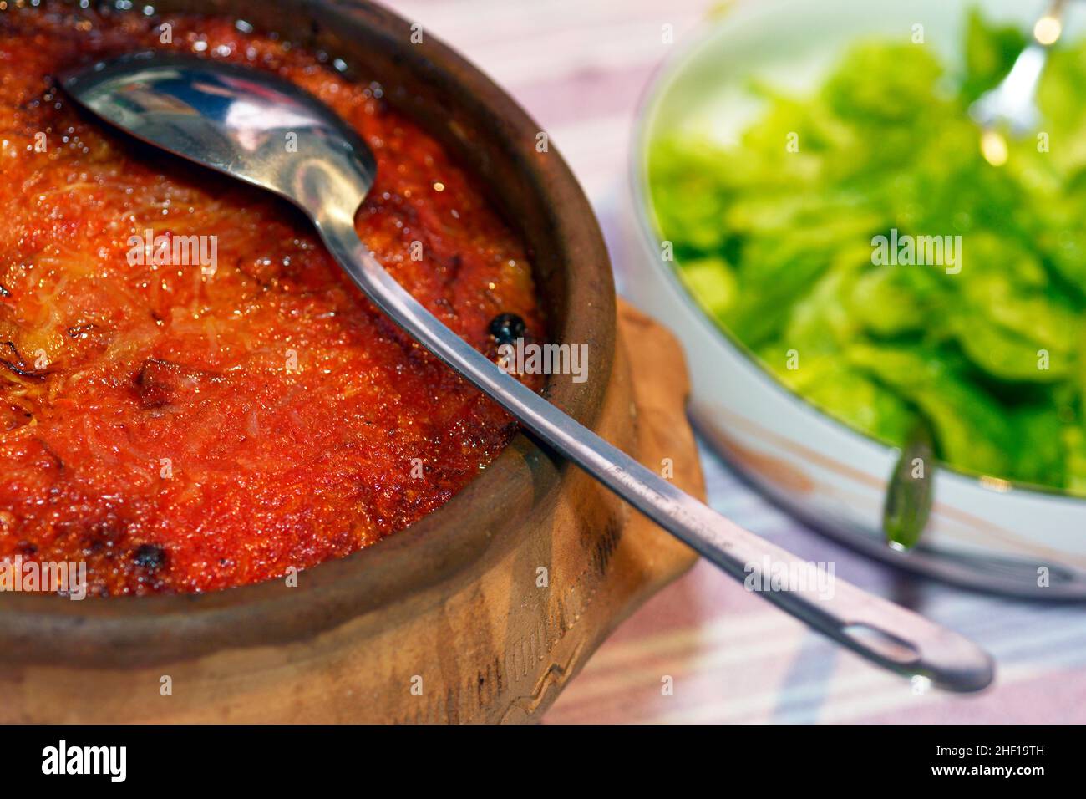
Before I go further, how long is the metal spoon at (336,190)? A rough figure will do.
20 cm
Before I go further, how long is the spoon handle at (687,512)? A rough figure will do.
13 cm
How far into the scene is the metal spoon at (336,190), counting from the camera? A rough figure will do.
33 cm
